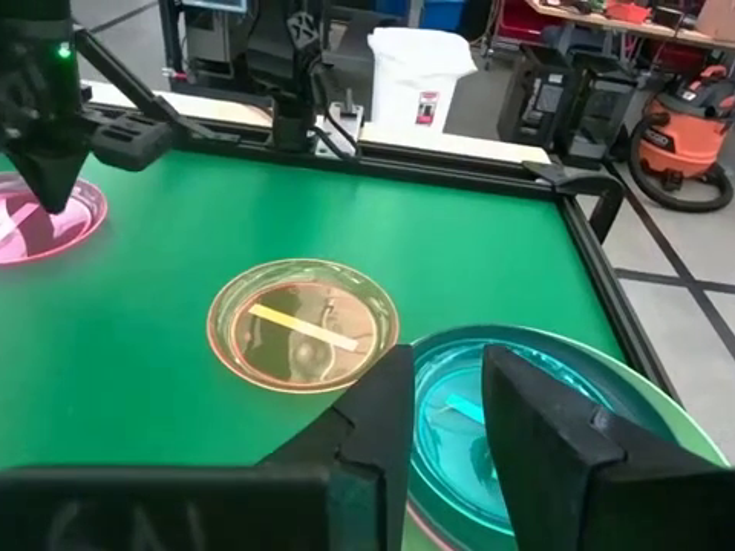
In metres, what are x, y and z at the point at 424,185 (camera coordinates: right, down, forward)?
(0.076, -0.116, 0.648)

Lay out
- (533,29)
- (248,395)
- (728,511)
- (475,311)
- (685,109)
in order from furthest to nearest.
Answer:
(533,29)
(685,109)
(475,311)
(248,395)
(728,511)

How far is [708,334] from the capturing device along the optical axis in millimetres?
1787

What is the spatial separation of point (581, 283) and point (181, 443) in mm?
406

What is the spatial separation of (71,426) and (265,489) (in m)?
0.364

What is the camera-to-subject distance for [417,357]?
0.350 m

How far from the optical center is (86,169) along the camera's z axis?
58.6 centimetres

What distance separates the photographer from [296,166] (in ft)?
2.114

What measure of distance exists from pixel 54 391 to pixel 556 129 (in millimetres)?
2843

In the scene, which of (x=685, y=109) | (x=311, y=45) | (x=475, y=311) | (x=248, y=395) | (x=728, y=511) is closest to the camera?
(x=728, y=511)

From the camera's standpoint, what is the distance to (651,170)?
273.2cm

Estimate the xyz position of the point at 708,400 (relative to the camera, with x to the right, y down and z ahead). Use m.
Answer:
(1.099, 0.403, 1.530)

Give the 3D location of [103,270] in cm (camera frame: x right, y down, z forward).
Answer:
(-23.4, -0.5, 45.6)

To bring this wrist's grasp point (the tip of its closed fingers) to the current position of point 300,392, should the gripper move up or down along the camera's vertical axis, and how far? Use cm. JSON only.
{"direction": "down", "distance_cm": 6.7}

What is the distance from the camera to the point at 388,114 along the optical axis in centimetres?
227.8

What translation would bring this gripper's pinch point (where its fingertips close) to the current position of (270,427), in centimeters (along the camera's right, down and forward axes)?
(-8.4, 8.6, 24.1)

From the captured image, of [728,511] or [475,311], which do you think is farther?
[475,311]

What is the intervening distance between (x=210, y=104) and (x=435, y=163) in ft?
1.115

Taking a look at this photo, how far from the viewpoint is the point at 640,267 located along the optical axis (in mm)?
2082

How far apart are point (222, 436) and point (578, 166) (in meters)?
2.928

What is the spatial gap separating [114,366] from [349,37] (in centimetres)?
266.4

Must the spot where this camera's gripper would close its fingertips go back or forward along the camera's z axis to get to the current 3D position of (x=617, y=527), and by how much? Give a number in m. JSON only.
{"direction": "back", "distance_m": 0.057}

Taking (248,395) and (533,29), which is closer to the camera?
(248,395)

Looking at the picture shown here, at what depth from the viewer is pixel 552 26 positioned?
310.5cm

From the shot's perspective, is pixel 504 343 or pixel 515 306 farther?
pixel 515 306

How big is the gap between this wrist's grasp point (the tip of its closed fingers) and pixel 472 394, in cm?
24.7

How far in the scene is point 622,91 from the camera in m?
2.598
